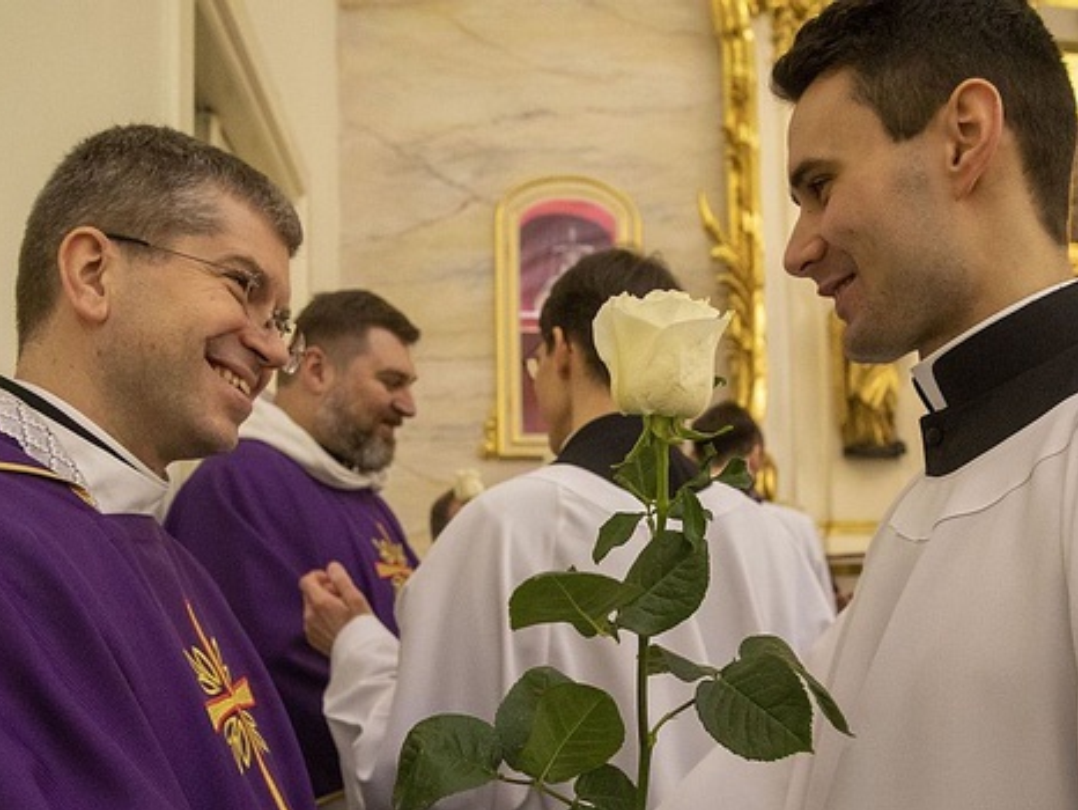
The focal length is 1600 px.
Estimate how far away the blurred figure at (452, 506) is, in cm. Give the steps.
Opposite edges: (479, 473), (429, 525)
True span ≈ 24.1 cm
Span in the image = √((479 - 429)² + (525 - 473)²) = 72 px
Distance from the camera = focal length · true span / span in the image = 1600 · 24.1 / 72 = 535.6 cm
